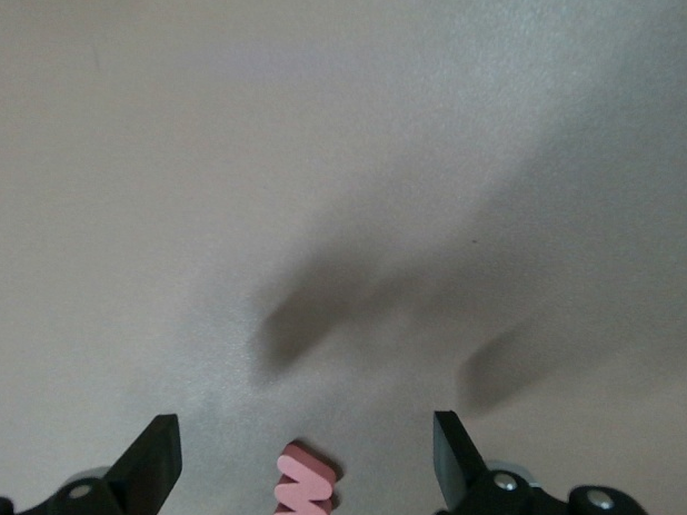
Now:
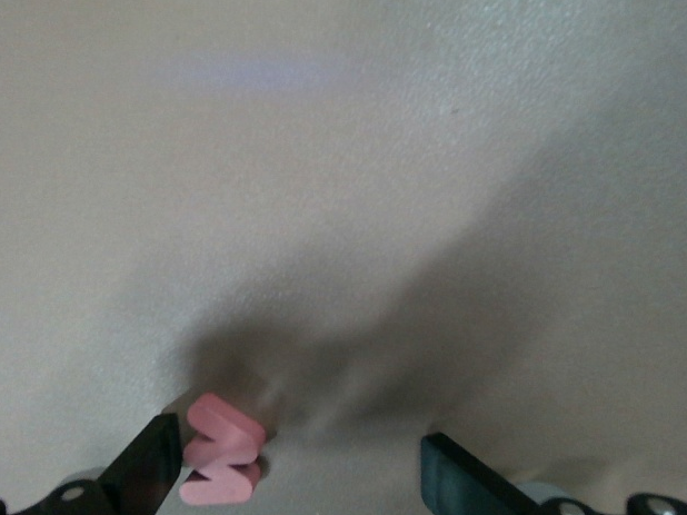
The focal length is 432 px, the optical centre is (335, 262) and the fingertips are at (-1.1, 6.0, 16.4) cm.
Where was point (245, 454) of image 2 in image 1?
[322, 492]
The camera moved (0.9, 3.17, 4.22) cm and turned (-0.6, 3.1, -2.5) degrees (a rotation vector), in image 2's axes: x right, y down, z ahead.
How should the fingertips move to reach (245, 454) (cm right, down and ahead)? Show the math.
In image 1: (322, 492)
Lens distortion: small
Without the rotation = (322, 492) rotated by (0.6, -3.1, 2.5) degrees = (289, 486)
Shift in x = 289 - 245 = 44 px
Pixels from centre = 289 - 335 = -46 px
Depth = (focal length * move right - pixels from centre * move ahead) / shift = (432 * 0.9 - (-46) * 4.22) / 44 = (388.8 - (-194.12)) / 44 = 582.92 / 44 = 13.2 cm
Right of the camera = (x - centre x) * depth / focal length = (245 - 335) * 13.2 / 432 = -2.8 cm
Down from the camera = (y - centre y) * depth / focal length = (454 - 262) * 13.2 / 432 = 5.9 cm
From the fingertips = (right, down, depth) - fingertips = (-2.8, 5.9, 13.2) - (-1.1, 6.0, 16.4) = (-1.7, -0.1, -3.2) cm
Between the fingers? maybe
